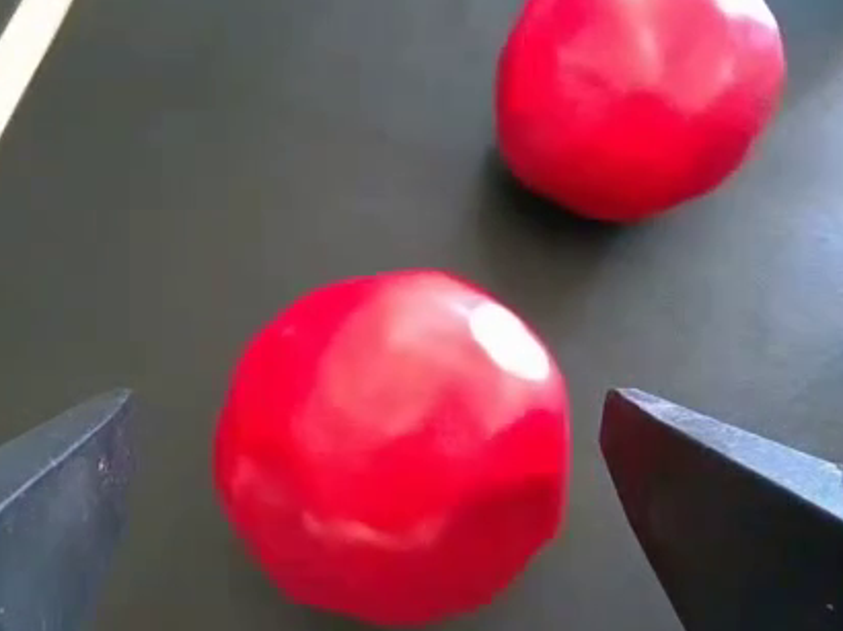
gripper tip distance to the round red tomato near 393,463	1.1 cm
